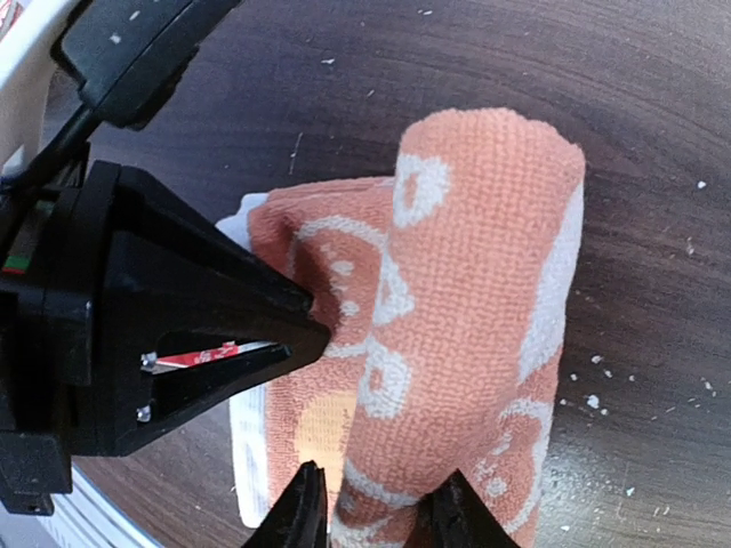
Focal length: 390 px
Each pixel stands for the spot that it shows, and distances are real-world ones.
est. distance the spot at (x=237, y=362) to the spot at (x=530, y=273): 8.9 cm.
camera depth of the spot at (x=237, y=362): 11.3 cm.
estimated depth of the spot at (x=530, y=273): 6.5 cm.
